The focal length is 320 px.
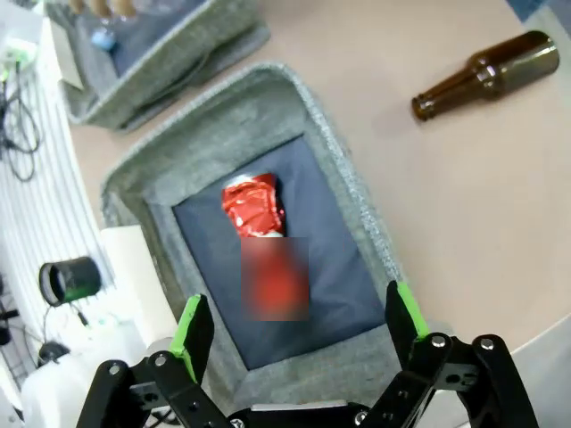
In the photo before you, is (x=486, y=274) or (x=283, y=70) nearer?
(x=283, y=70)

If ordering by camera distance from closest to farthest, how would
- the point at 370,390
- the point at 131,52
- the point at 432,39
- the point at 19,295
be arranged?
the point at 370,390 → the point at 432,39 → the point at 131,52 → the point at 19,295

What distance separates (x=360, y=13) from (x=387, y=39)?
0.044 metres

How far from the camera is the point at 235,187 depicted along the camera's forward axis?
1.036 ft

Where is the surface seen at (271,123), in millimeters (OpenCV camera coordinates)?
(-13, -90, 291)

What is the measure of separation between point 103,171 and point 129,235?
143 mm

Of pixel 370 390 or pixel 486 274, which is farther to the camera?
pixel 486 274

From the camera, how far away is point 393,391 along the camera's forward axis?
2.94 inches

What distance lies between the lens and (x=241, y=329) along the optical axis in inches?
13.15

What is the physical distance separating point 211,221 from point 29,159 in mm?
576

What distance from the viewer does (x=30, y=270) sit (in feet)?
1.929

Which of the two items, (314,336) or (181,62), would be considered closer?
(181,62)

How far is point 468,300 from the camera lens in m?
0.296

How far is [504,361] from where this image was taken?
7.7 cm

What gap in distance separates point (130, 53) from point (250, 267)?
316mm

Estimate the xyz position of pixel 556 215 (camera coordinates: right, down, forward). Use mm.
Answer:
(301, -6, 272)

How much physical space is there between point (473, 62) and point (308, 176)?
0.668 ft

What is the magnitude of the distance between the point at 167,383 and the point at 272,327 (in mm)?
251

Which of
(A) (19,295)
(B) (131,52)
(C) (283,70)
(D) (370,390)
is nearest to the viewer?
(C) (283,70)

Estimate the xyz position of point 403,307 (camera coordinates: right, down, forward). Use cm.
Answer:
(4.6, 3.3, 11.7)

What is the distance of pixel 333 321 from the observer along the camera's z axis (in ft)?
1.030

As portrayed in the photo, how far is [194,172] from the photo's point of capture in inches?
12.68

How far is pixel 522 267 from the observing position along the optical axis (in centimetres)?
28.3
